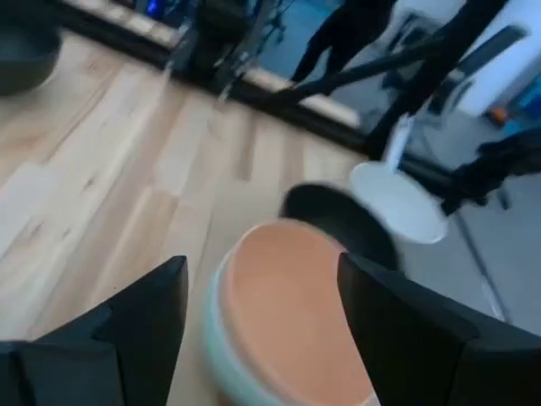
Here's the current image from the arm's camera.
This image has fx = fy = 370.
Looking at the image, is the black bowl at [318, 204] situated on the gripper's left or right? right
How much further along its pointing direction must the tool tip go to reach the level of the black bowl at [318, 204] (cm)? Just the number. 34.0
